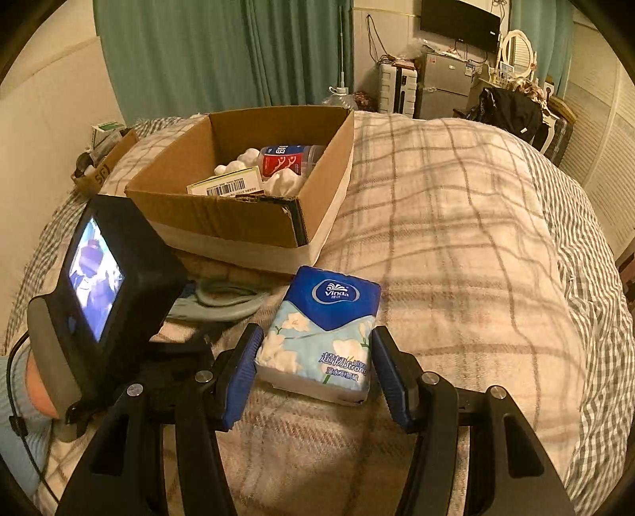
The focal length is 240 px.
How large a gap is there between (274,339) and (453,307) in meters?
0.106

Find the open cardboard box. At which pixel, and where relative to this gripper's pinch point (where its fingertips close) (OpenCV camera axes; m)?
(222, 218), offset (-0.075, -0.074, 0.050)

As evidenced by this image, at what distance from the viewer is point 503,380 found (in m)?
0.084

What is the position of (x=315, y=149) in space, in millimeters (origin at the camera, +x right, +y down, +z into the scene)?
(-3, -139, 270)

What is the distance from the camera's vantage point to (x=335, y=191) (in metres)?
0.230

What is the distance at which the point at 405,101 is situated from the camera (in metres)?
1.432

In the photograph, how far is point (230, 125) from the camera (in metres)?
0.296

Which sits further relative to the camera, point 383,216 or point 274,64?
point 274,64

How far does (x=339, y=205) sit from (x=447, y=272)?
143 millimetres

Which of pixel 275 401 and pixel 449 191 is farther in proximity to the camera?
pixel 449 191

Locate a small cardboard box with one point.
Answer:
(103,166)

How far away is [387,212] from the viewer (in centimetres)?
25.1

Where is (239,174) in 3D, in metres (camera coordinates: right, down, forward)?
(-0.073, -0.086, 0.211)

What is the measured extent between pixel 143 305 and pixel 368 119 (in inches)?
17.65

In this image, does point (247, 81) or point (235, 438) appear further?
point (247, 81)

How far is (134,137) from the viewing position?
47.8 centimetres

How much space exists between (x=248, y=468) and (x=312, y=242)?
6.63 inches

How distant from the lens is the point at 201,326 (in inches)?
7.72

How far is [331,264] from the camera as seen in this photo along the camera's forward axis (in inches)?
9.16

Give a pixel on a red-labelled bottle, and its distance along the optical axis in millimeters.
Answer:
[286, 160], 269 millimeters
